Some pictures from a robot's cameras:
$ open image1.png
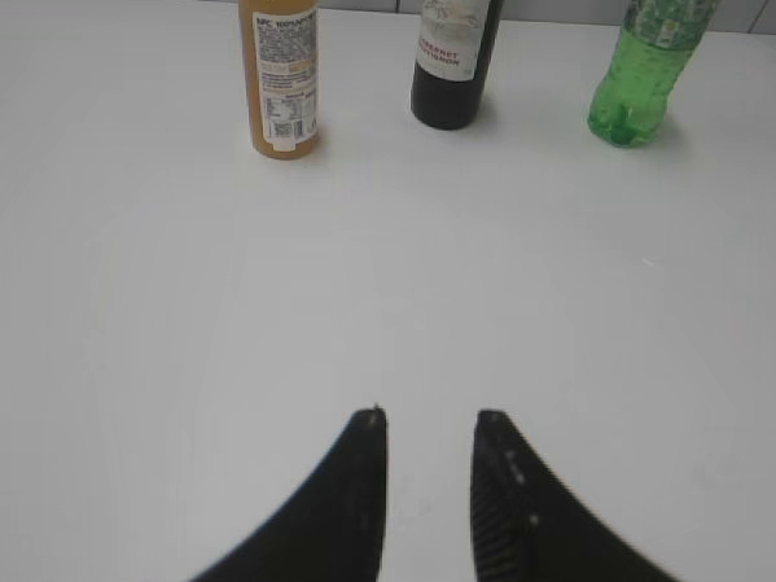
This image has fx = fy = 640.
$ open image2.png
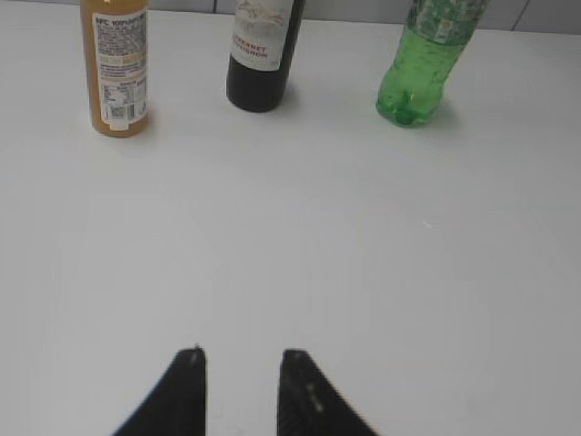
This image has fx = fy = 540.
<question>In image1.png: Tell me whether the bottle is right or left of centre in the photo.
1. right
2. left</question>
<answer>1. right</answer>
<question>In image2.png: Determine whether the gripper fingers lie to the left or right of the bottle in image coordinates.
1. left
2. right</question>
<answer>2. right</answer>
